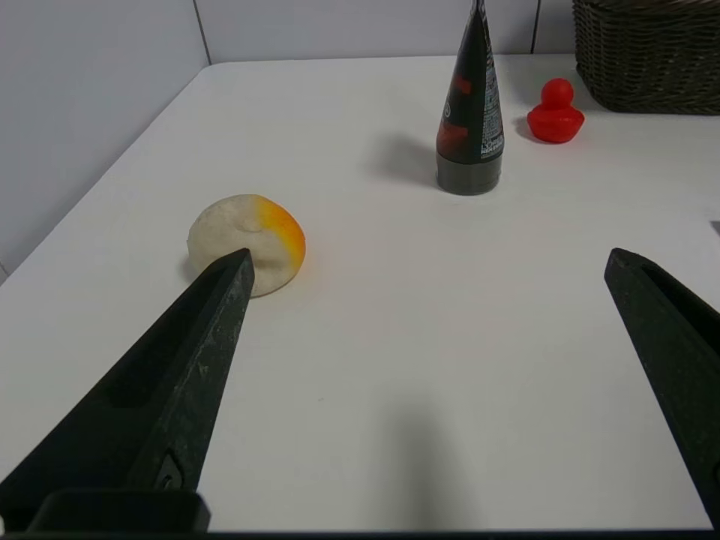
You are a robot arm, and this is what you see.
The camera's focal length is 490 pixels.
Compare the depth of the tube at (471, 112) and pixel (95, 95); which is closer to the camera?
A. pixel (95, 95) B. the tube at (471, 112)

B.

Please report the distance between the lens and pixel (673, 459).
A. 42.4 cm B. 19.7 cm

B.

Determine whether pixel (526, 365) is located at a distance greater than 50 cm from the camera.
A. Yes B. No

B.

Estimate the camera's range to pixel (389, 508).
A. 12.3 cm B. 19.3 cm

B.

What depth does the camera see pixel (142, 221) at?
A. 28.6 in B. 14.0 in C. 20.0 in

B.

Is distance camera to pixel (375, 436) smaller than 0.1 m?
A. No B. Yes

A.

